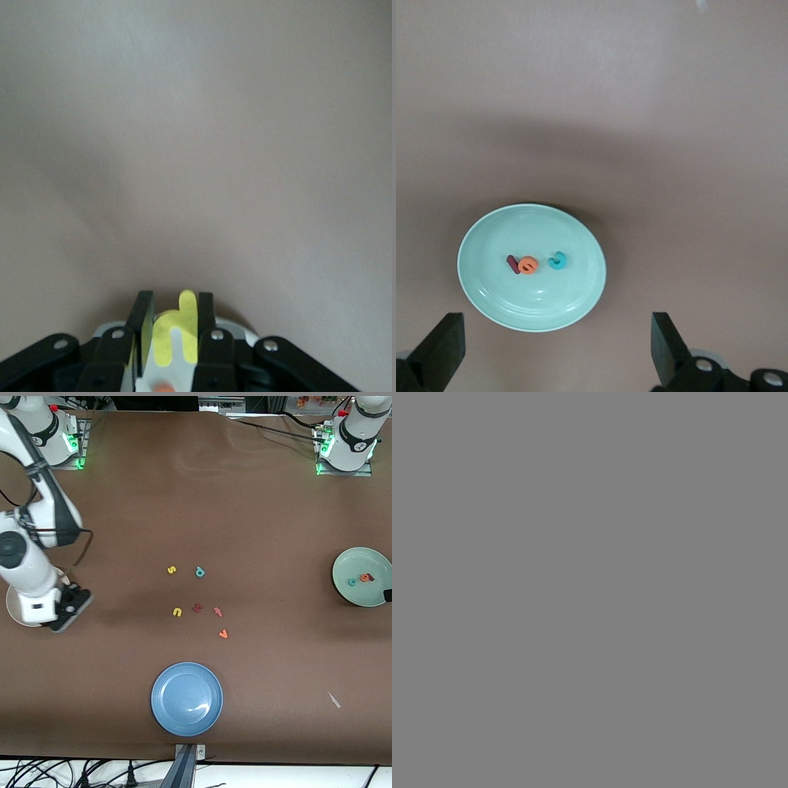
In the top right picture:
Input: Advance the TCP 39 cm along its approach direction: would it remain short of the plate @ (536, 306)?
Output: no
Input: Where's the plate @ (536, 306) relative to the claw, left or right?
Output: left
